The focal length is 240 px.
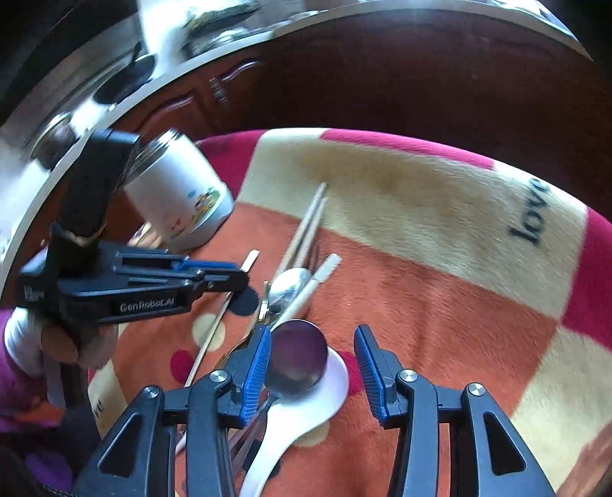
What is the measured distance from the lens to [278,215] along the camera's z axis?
0.23 meters

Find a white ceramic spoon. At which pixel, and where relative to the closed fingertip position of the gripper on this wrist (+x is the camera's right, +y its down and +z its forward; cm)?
(306, 398), offset (-0.2, 3.6, -0.7)

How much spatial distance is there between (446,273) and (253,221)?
0.617 feet

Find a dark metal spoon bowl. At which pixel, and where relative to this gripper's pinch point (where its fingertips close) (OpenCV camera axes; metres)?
(297, 359), offset (-0.007, 0.011, -0.008)

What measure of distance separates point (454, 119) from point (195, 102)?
88.9 centimetres

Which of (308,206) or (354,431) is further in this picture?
(308,206)

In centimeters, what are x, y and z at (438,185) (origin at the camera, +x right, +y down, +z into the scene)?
(9.1, -6.0, 13.9)

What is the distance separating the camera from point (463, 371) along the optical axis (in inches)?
4.20

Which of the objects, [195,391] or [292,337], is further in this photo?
[292,337]

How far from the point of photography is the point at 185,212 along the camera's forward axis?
0.22 metres

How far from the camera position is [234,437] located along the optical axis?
0.12 m

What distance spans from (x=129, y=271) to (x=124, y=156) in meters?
0.07

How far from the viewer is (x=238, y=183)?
0.899 ft

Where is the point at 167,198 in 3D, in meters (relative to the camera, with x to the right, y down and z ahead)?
(-0.141, -0.074, 0.199)

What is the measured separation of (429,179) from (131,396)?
1.084ft

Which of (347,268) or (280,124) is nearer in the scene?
(347,268)

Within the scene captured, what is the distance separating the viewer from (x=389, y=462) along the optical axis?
0.307 feet

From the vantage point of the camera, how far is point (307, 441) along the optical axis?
0.376 ft

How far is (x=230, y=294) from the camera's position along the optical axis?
7.65 inches
